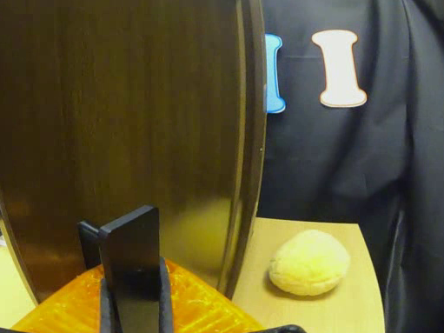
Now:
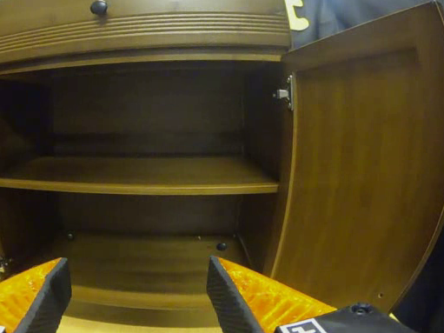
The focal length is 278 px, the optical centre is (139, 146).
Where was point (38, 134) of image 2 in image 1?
hidden
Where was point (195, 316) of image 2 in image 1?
hidden
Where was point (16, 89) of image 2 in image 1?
hidden
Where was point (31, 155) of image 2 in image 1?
hidden
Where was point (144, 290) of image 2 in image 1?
hidden
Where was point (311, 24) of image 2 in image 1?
out of view
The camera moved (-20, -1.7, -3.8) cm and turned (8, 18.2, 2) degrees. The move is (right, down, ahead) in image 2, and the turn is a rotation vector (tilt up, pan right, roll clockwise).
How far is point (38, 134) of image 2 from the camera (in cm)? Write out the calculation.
Match in image 1: hidden, so can't triangulate
Depth by eye ≈ 74.7 cm
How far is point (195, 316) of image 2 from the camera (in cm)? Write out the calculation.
Match in image 1: hidden, so can't triangulate
Depth by eye ≈ 52.8 cm
